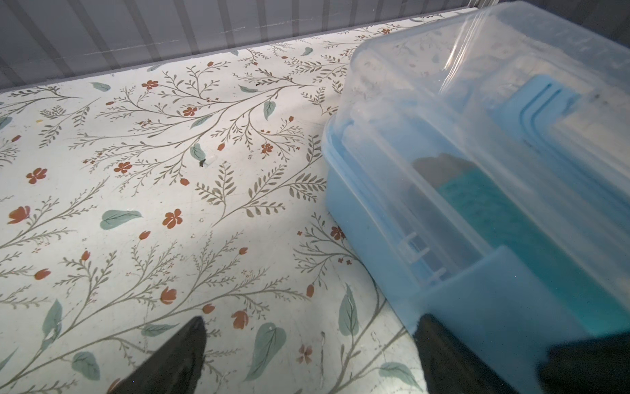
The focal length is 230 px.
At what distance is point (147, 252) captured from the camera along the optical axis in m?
0.179

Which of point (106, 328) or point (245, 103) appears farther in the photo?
point (245, 103)

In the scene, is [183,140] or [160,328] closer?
[160,328]

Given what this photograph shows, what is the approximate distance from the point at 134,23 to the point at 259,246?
0.346 m

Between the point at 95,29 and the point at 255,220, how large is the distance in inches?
13.30

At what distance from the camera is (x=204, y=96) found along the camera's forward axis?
280 mm

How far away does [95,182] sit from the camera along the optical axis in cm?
20.9

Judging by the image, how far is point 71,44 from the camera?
295 mm

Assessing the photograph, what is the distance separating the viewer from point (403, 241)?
11.2 cm

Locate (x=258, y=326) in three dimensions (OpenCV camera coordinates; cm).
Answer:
(-4.0, 8.4, 15.8)

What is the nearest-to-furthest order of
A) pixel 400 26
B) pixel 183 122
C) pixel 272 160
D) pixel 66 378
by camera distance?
1. pixel 66 378
2. pixel 272 160
3. pixel 183 122
4. pixel 400 26

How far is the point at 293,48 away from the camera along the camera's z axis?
348 millimetres

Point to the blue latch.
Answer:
(496, 304)

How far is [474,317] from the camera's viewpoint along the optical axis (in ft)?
0.267

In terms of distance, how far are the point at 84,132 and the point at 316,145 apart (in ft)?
0.810

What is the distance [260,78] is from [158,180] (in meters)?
0.177

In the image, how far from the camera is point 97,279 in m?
0.167

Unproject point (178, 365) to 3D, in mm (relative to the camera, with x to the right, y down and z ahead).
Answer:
(-45, 51, 74)
